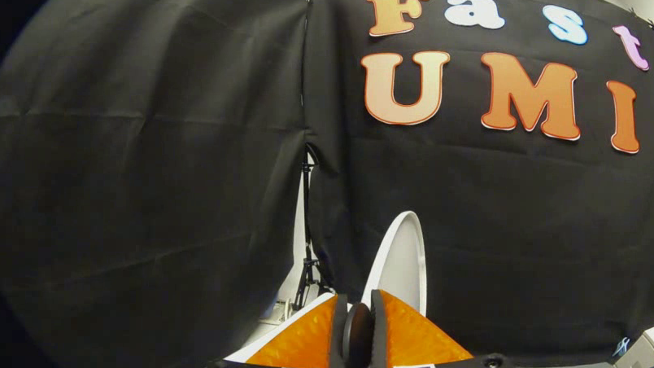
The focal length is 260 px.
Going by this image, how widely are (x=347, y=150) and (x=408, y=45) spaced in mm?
575

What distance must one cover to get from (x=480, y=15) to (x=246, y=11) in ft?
2.854

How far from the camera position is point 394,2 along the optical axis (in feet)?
2.739

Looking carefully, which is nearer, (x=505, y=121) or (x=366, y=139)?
(x=505, y=121)

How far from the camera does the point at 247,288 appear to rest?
99.1 centimetres

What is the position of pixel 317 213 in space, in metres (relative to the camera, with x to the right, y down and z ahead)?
(-0.045, 0.159, 1.224)

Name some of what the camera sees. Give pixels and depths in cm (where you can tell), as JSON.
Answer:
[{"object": "white toilet lid", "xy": [403, 253]}, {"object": "thin black stand", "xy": [308, 269], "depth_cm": 137.7}]

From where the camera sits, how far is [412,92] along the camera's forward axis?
0.889 m

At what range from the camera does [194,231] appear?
75.4 cm

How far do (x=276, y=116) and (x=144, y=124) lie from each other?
527 millimetres

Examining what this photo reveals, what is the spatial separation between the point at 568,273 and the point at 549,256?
0.142 m

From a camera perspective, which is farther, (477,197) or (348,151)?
(348,151)

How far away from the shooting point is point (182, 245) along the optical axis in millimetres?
716

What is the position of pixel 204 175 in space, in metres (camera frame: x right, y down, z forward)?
(-0.386, -0.030, 0.760)

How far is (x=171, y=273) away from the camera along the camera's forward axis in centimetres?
67.7

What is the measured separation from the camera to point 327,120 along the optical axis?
1.083m

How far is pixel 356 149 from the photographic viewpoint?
1.075 metres
